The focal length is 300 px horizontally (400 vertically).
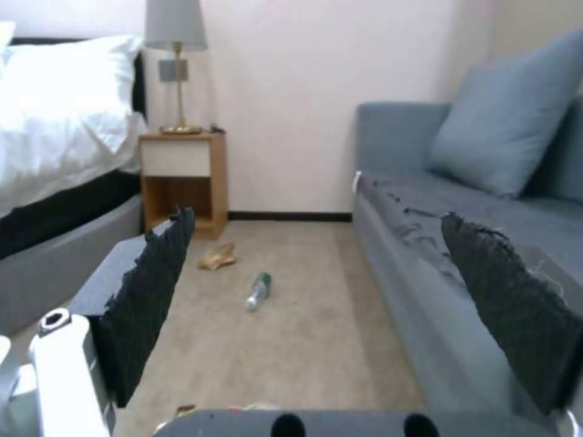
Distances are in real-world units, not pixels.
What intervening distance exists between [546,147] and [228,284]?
4.157 ft

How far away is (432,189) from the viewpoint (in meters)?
1.177

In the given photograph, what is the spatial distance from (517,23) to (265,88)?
138.3cm

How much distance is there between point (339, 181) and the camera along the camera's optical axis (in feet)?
6.244

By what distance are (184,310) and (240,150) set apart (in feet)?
3.267

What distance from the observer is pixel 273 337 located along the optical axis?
0.957 metres

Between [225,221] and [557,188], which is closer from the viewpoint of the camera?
[557,188]

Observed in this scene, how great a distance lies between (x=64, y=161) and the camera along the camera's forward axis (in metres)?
1.067

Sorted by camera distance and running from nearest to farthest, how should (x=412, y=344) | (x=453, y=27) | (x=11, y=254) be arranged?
(x=412, y=344) < (x=11, y=254) < (x=453, y=27)

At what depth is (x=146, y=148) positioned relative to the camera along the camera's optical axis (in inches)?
61.12

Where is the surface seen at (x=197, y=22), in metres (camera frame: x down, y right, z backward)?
(-0.771, -0.493, -1.522)

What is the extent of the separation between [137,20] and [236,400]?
1786 millimetres

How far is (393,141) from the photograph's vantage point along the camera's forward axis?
1.661 metres

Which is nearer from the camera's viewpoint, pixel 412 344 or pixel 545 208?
pixel 412 344

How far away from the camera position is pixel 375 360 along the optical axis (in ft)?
2.862

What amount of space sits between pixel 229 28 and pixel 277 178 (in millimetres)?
731

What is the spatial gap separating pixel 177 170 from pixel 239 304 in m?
0.758

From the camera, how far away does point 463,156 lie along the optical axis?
50.68 inches

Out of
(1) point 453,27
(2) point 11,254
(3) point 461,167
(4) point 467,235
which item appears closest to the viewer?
(4) point 467,235

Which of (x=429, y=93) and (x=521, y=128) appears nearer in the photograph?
(x=521, y=128)

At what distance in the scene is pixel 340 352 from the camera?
0.901m

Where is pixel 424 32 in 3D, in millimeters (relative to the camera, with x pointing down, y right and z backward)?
(-827, 779, -1715)

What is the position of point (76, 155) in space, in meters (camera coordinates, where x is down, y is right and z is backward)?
(-0.186, -0.835, -1.129)
